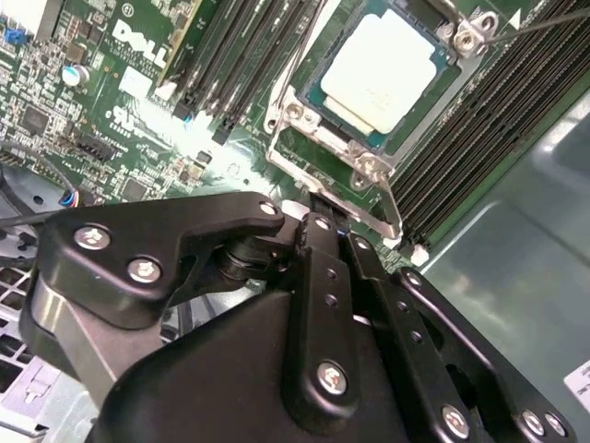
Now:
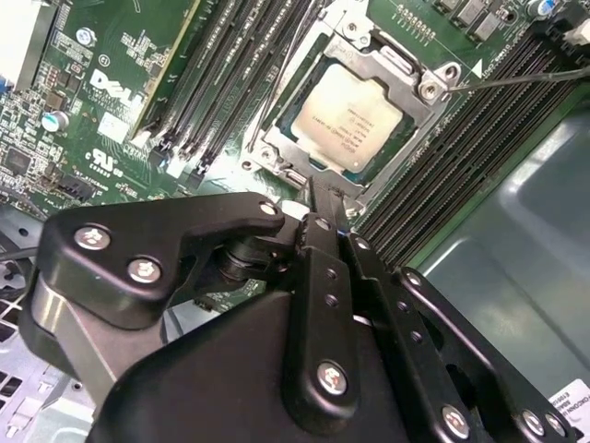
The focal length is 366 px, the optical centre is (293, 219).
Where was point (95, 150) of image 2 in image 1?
[116, 108]
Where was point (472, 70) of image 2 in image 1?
[509, 21]
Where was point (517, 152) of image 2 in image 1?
[552, 111]
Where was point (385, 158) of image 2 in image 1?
[416, 117]
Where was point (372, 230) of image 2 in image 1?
[402, 192]
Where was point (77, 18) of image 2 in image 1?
out of view
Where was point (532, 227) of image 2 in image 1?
[572, 183]
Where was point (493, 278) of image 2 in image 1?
[531, 237]
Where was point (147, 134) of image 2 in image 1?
[173, 86]
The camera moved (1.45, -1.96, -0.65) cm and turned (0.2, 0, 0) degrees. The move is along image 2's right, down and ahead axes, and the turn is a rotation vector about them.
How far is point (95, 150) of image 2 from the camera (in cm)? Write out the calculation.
Same point in image 1: (116, 108)
Lens distortion: small
With the camera's turn undone = (116, 108) rotated by (-0.2, 0, 0) degrees = (116, 109)
Parallax in y = 109 − 150 = -41 px
Pixels from centre = 109 − 219 = -110 px
Depth = (focal length × move down − pixels from centre × move ahead) ÷ parallax = (366 × (-1.96) − (-110) × (-0.65)) ÷ (-41) = (-717.36 − 71.5) ÷ (-41) = -788.86 ÷ (-41) = 19.2 cm
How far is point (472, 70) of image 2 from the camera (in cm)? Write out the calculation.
Same point in image 1: (509, 21)
Lens distortion: small
With the camera's turn undone = (509, 21) rotated by (-0.2, 0, 0) degrees = (509, 23)
Parallax in y = 23 − 70 = -47 px
Pixels from centre = 23 − 219 = -196 px
Depth = (focal length × move down − pixels from centre × move ahead) ÷ parallax = (366 × (-1.96) − (-196) × (-0.65)) ÷ (-47) = (-717.36 − 127.4) ÷ (-47) = -844.76 ÷ (-47) = 18.0 cm
